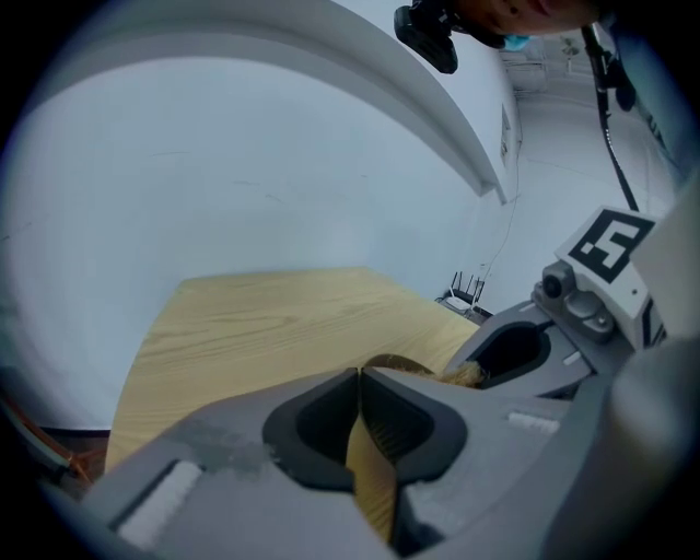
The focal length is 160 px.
**Question:** Guess how far the point at (240, 144) is from the lens.
**Answer:** Close to 26.3 centimetres.

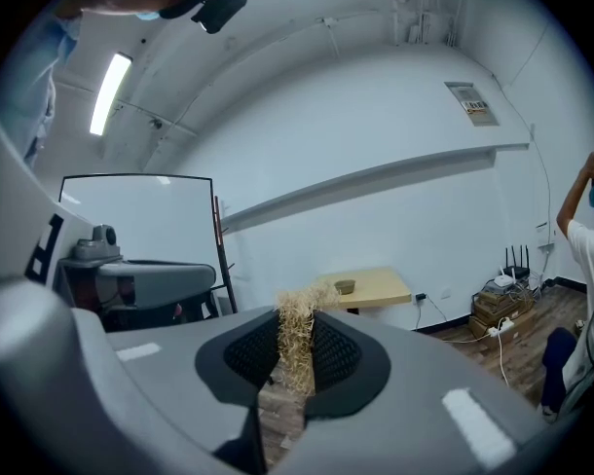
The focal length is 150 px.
**Question:** Guess how far the scrubber seen at (295, 352) is from the lens.
**Answer:** Close to 9.6 centimetres.

